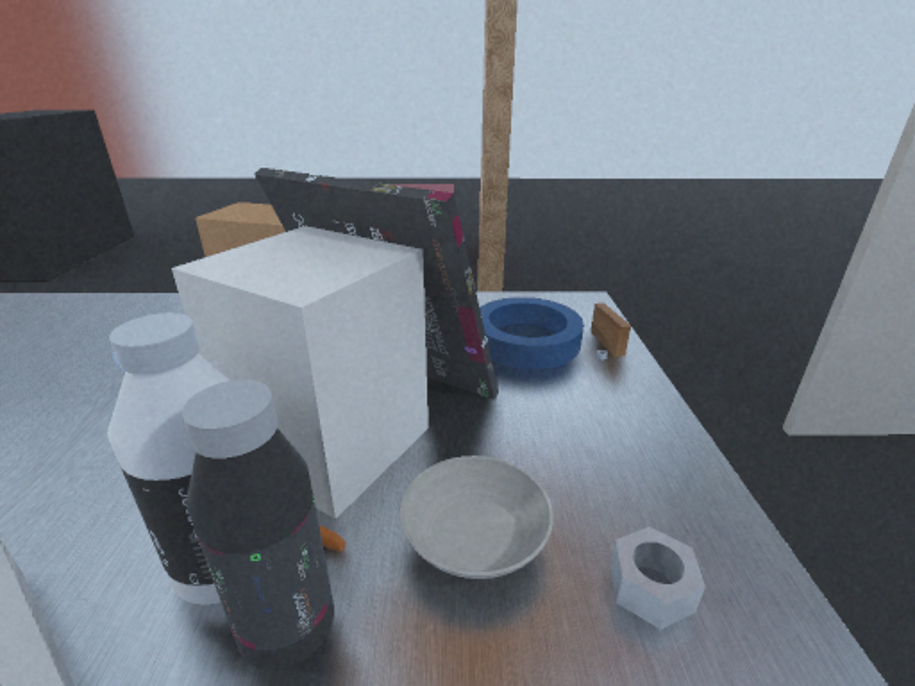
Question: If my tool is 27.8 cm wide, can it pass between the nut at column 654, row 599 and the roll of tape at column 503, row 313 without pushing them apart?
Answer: No.

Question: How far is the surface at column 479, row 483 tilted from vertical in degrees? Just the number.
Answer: 43

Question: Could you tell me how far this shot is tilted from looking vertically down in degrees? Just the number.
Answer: 61

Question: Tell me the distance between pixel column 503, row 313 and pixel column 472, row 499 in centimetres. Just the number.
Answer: 24.6

